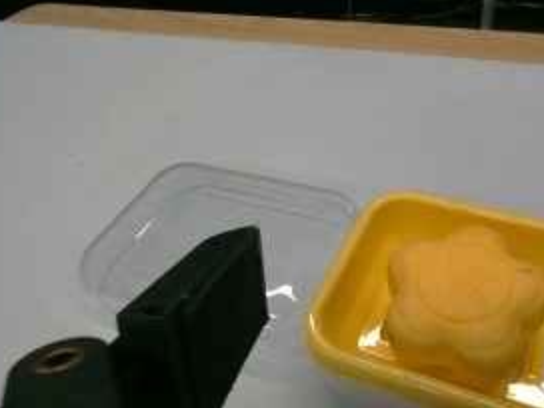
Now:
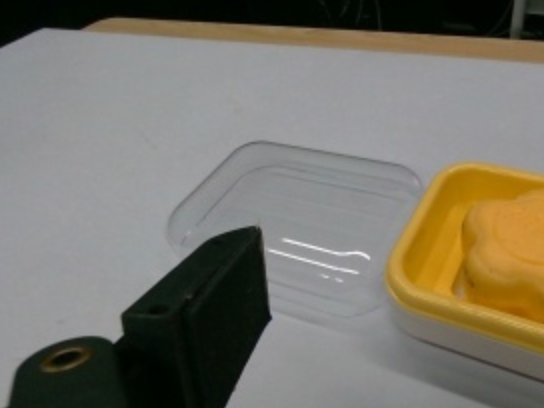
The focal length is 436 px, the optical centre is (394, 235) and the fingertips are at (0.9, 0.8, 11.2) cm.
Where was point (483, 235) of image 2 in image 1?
[405, 284]
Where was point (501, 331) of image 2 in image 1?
[420, 396]
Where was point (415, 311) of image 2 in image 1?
[332, 371]
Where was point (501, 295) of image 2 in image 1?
[422, 353]
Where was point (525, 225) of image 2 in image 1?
[449, 273]
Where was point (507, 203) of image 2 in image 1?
[433, 245]
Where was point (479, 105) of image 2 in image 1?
[426, 110]
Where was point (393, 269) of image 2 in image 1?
[311, 322]
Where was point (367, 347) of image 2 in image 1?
[291, 399]
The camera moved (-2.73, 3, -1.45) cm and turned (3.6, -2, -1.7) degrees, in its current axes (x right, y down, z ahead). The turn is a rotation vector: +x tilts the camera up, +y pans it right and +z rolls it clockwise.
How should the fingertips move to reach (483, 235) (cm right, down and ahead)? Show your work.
Match in image 1: (405, 284)
Lens distortion: small
With the camera's turn undone = (405, 284) rotated by (-3.6, 2, 1.7) degrees = (419, 313)
Parallax in y = 313 - 235 = 78 px
Pixels from centre = 313 - 235 = 78 px
Depth = (focal length · move down - pixels from centre · move ahead) / parallax = (436 · 3 - 78 · (-1.45)) / 78 = (1308 - (-113.1)) / 78 = 1421.1 / 78 = 18.2 cm
Right of the camera = (x - centre x) · depth / focal length = (483 - 394) · 18.2 / 436 = 3.7 cm
Down from the camera = (y - centre y) · depth / focal length = (235 - 235) · 18.2 / 436 = 0.0 cm
From the fingertips = (right, down, depth) - fingertips = (3.7, 0.0, 18.2) - (0.9, 0.8, 11.2) = (2.8, -0.8, 7.0) cm
If I closed now, would that point be between the fingertips? no
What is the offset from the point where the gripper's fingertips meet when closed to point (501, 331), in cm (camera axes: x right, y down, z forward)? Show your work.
Match in image 1: (420, 396)
Lens distortion: small
With the camera's turn undone = (420, 396) rotated by (-3.6, 2, 1.7) degrees = (431, 429)
Parallax in y = 429 - 331 = 98 px
Pixels from centre = 429 - 235 = 194 px
Depth = (focal length · move down - pixels from centre · move ahead) / parallax = (436 · 3 - 194 · (-1.45)) / 98 = (1308 - (-281.3)) / 98 = 1589.3 / 98 = 16.2 cm
Right of the camera = (x - centre x) · depth / focal length = (501 - 394) · 16.2 / 436 = 4.0 cm
Down from the camera = (y - centre y) · depth / focal length = (331 - 235) · 16.2 / 436 = 3.6 cm
From the fingertips = (right, down, depth) - fingertips = (4.0, 3.6, 16.2) - (0.9, 0.8, 11.2) = (3.1, 2.8, 5.0) cm
If I closed now, would that point be between the fingertips? no
